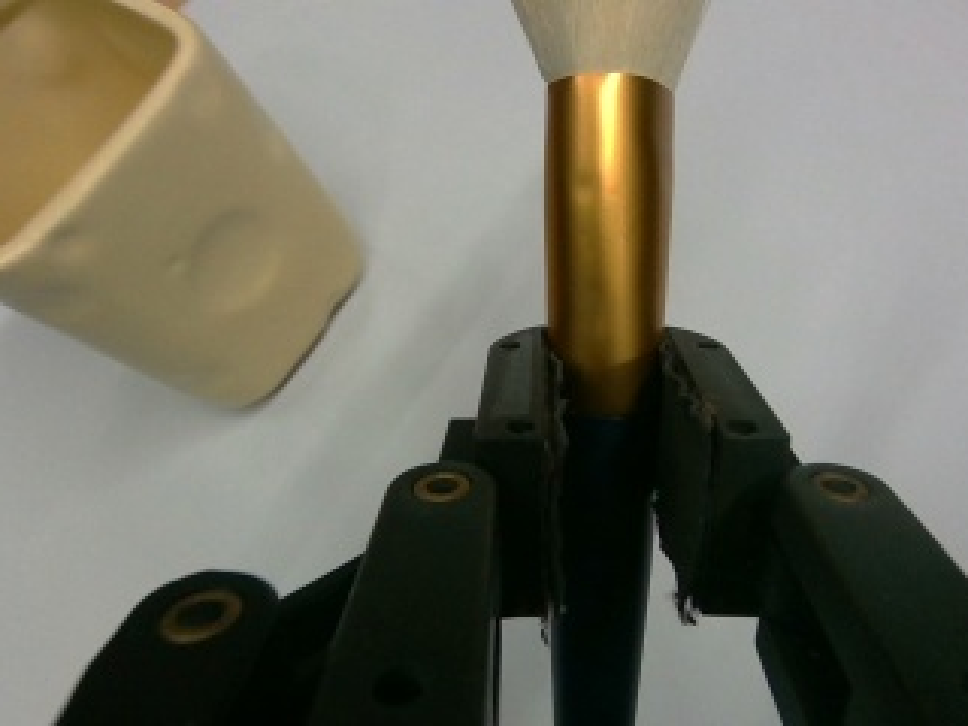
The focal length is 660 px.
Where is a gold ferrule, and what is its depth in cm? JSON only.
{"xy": [606, 107], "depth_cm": 7.9}
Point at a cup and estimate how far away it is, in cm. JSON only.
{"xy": [116, 201], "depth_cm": 15.3}
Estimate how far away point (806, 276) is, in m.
0.234
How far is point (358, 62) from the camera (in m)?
0.304
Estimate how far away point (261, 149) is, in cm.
18.3
